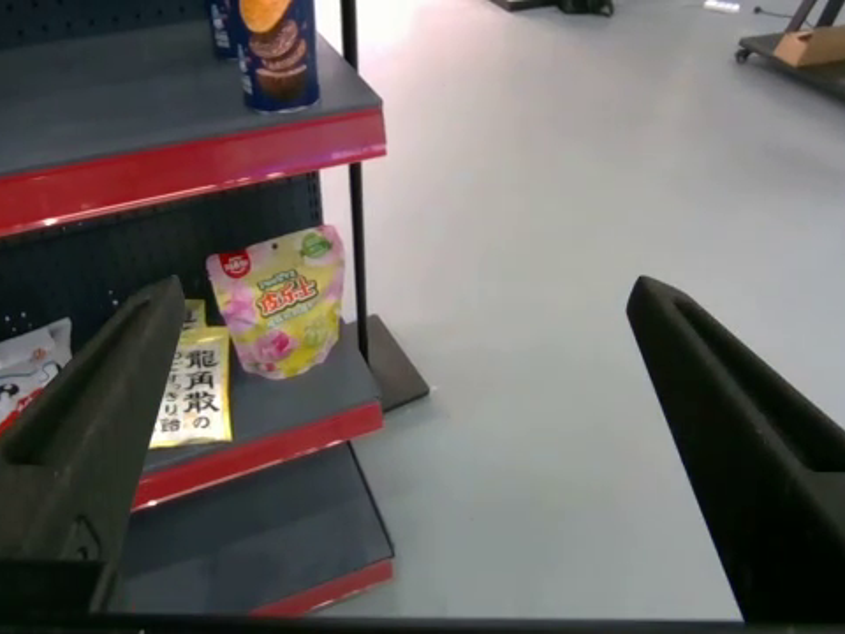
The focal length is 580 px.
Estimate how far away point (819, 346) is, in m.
1.564
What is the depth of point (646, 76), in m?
2.650
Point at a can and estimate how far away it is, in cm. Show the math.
Position in the image: (277, 34)
Endpoints: (238, 57), (316, 53)
Size in the image = sqrt((316 - 238)**2 + (57 - 53)**2) = 78 px
Real size ~ 6.1 cm
Distance = focal length * real size / size in the image = 580 * 6.1 / 78 = 45.4 cm
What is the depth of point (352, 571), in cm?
105.1
